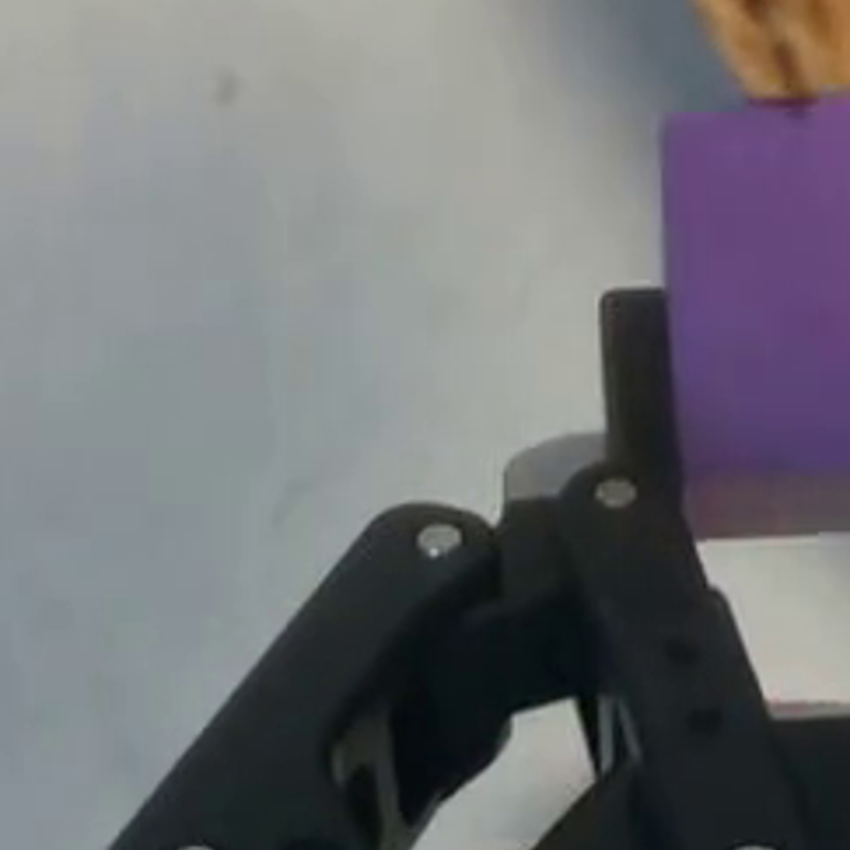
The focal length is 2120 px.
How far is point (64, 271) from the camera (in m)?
0.396
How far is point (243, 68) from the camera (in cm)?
37.6
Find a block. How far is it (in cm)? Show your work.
Position in the image: (792, 313)
Edges: (786, 103), (817, 529)
Size in pixels = √((817 - 786)² + (529 - 103)²) = 427 px
Real size ≈ 4.0 cm
Depth = focal length × real size / size in pixels = 2120 × 4.0 / 427 = 19.9 cm
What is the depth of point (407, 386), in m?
0.413
